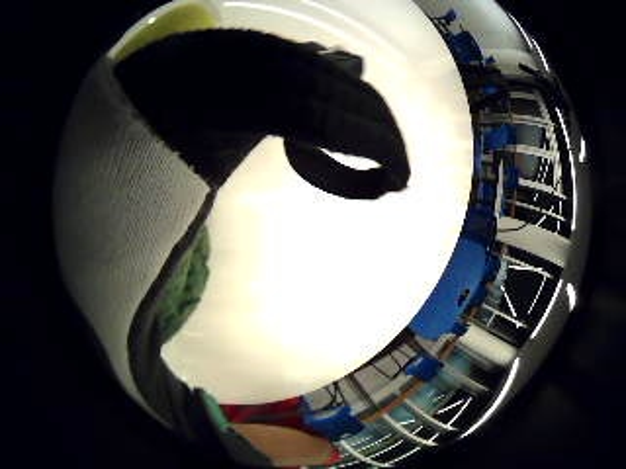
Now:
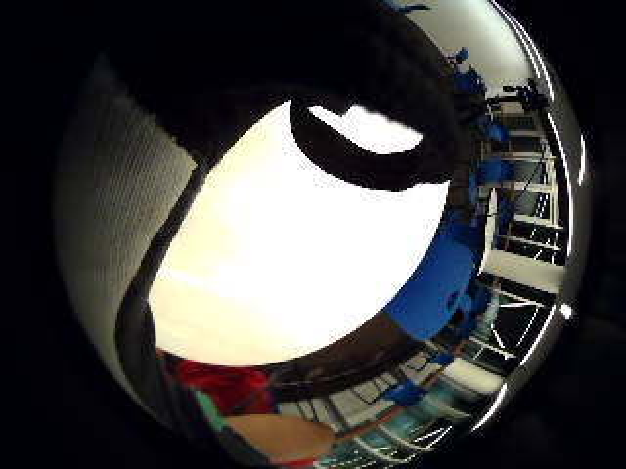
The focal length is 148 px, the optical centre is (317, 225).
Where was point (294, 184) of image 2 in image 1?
[256, 330]
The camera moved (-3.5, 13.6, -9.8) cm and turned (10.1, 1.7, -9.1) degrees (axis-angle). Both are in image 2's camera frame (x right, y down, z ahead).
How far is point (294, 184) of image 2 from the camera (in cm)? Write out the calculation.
In image 1: (256, 330)
Lens distortion: too large to triangulate
Depth: about 17.4 cm
